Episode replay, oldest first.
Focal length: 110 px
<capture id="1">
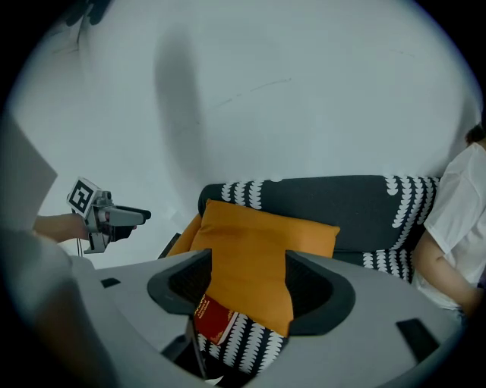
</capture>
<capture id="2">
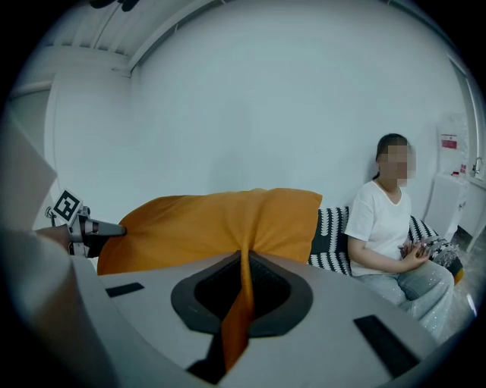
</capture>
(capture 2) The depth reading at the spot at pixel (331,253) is 23.9 inches.
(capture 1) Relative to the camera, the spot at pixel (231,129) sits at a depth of 13.4 inches.
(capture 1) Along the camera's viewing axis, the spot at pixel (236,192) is 17.9 inches out.
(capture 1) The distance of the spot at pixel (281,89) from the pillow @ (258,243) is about 17.0 inches.
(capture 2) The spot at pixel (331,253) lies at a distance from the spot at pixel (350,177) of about 20.0 inches.
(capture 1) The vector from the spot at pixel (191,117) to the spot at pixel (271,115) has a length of 11.4 inches.
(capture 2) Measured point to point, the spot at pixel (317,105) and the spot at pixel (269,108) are 11.1 inches apart.
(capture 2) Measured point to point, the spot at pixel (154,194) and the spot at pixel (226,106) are 48.8 inches apart.
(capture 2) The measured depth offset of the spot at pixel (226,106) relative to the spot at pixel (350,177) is 4.4 inches.
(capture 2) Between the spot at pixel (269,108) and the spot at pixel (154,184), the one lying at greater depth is the spot at pixel (154,184).
